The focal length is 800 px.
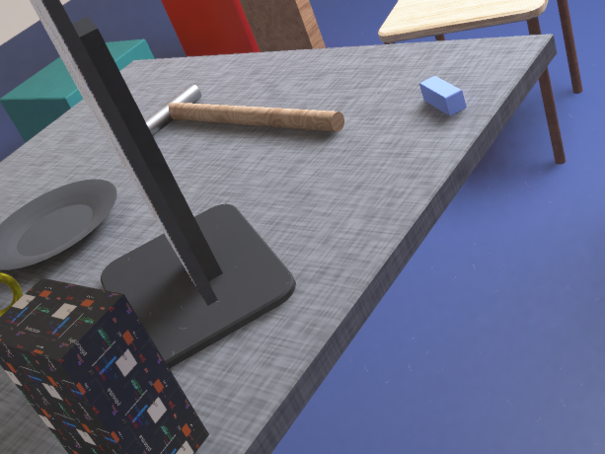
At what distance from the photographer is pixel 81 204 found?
1064mm

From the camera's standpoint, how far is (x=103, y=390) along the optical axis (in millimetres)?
554

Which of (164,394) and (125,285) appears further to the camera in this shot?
(125,285)

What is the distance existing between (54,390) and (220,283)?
0.25 metres

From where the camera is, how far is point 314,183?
35.76 inches

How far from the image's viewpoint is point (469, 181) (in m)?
2.28

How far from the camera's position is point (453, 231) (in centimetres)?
211.4

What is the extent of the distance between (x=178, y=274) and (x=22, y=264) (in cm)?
24.2

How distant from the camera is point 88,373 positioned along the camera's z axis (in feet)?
1.78

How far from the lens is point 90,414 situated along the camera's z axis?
0.56m

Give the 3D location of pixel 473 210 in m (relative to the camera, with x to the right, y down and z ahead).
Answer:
(0.458, -0.044, 2.158)

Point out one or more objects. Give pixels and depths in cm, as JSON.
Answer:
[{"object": "hammer", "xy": [240, 114], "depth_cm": 108.1}, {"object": "block", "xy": [443, 96], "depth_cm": 91.6}, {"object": "plate", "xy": [49, 224], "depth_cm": 104.8}, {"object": "monitor", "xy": [154, 263], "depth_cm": 86.7}]

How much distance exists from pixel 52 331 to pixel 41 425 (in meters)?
0.21

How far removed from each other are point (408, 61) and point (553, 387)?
0.83m

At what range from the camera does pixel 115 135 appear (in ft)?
1.54

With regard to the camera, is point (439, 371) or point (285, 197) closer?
point (285, 197)

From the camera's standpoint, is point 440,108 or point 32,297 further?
point 440,108

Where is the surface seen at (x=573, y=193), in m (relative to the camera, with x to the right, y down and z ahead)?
(0.698, -0.085, 2.068)
